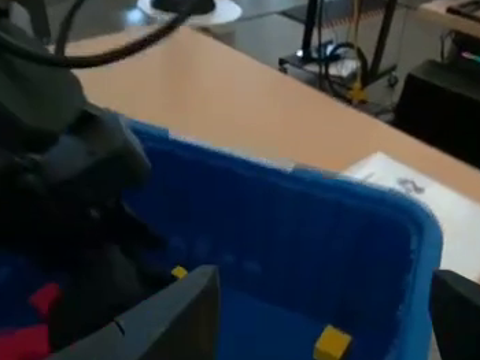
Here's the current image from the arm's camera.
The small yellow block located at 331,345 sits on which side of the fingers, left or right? Right, that's it.
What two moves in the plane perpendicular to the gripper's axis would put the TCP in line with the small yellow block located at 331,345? It's 1.6 inches right and 9.9 inches down.
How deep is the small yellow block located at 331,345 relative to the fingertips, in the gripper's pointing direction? Still 11.8 inches.
